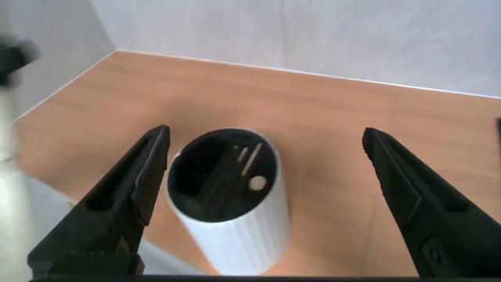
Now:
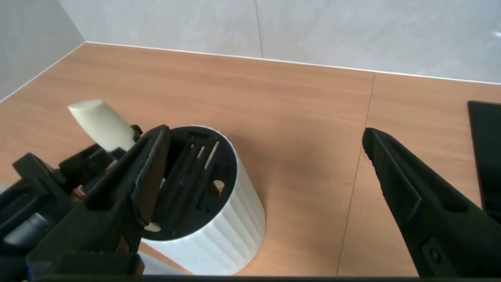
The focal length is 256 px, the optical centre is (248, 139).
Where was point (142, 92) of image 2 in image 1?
[168, 98]
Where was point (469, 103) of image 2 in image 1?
[497, 119]
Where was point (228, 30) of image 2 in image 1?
[253, 41]
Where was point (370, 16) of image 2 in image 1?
[396, 31]
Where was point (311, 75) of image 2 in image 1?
[334, 87]
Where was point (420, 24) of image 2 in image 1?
[447, 41]
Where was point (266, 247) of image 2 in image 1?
[288, 254]
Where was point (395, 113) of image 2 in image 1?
[419, 128]
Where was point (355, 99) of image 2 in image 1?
[378, 113]
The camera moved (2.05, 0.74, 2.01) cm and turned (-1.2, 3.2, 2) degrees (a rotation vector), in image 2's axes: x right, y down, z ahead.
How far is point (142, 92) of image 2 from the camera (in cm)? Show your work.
Same point in image 1: (168, 98)
Lens distortion: small
Corrected for the turn = (168, 98) rotated by (1.2, -3.2, -2) degrees = (150, 95)
Disparity in x = 150 − 142 = 8 px, too small to triangulate
Depth ≈ 76.6 cm
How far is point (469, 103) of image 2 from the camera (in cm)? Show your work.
Same point in image 1: (497, 119)
Lens distortion: too large to triangulate
Depth ≈ 50.5 cm
